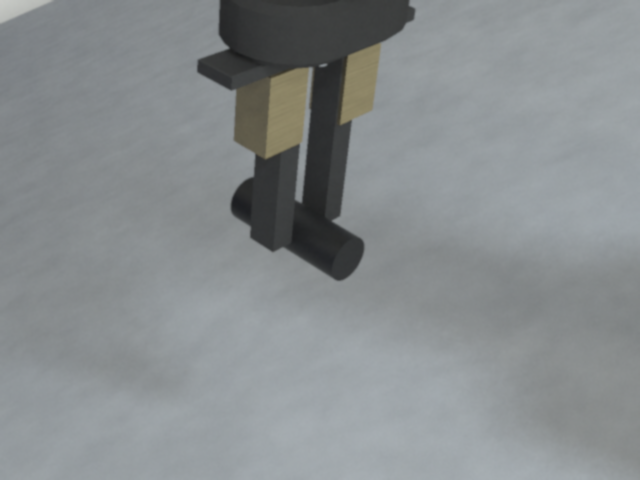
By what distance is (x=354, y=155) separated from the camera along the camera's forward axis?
1083 millimetres

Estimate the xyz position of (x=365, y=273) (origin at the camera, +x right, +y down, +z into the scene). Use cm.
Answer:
(3.6, 2.6, 82.3)

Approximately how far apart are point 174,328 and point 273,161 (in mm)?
471

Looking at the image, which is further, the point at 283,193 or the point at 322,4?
the point at 283,193

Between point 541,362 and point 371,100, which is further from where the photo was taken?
point 541,362

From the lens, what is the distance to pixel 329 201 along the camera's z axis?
1.541ft

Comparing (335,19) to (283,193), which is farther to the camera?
(283,193)

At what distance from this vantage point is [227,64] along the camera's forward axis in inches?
15.25

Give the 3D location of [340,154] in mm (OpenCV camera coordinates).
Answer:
(9, -37, 459)

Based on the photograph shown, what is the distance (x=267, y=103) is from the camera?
40.3cm

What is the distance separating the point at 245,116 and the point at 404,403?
0.279 metres

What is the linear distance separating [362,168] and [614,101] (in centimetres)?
24.9

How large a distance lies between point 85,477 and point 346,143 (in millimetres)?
370

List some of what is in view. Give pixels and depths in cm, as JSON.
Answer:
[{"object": "cylinder", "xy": [310, 236], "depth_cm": 45.5}]

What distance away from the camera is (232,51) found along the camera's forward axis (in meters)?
0.397

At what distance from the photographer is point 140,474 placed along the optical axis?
2.265 ft

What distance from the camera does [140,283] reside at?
3.299ft

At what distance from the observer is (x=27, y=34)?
11.723ft
